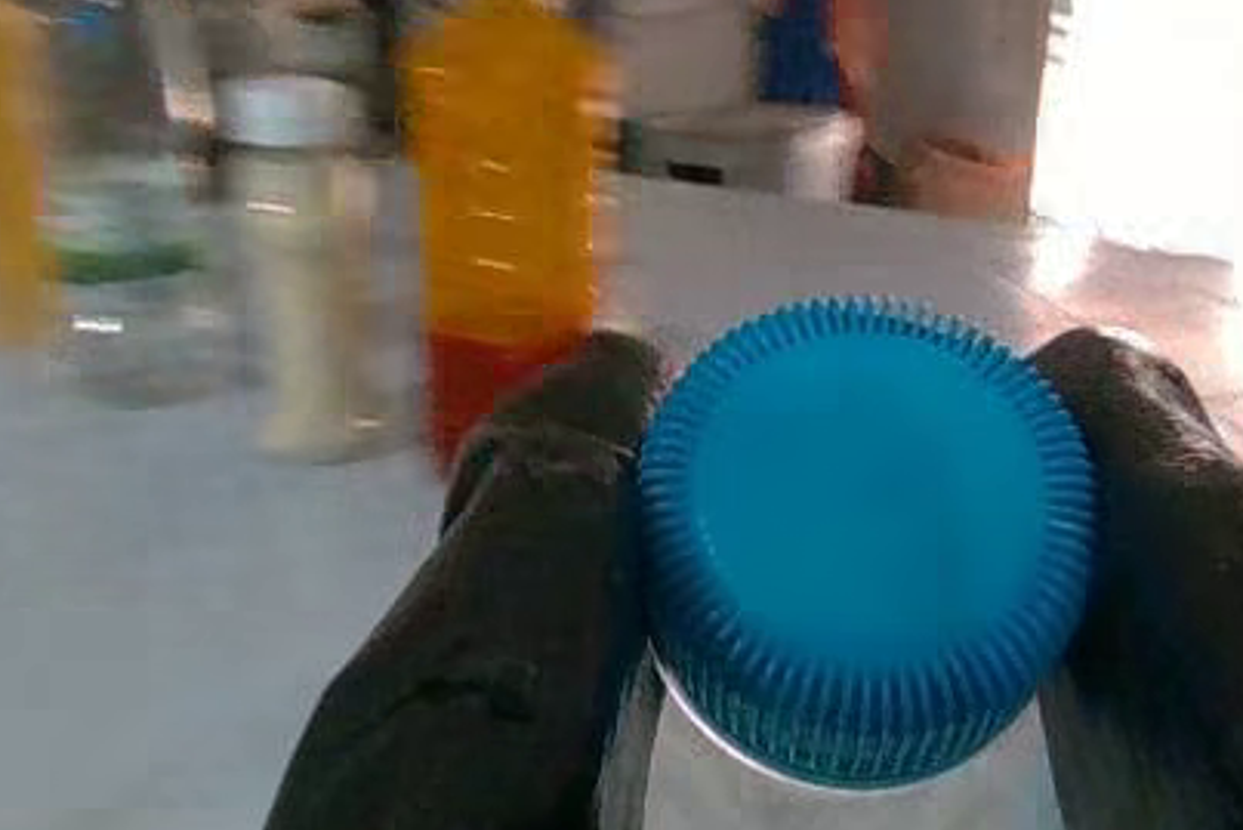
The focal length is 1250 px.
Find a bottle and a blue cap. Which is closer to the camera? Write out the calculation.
Bottle: pixel (504, 78), depth ≈ 38.4 cm
Blue cap: pixel (868, 495), depth ≈ 7.7 cm
Depths: 7.7 < 38.4
Closer to the camera: blue cap
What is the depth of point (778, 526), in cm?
7.6
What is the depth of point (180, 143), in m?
0.47
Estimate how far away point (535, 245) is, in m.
0.40
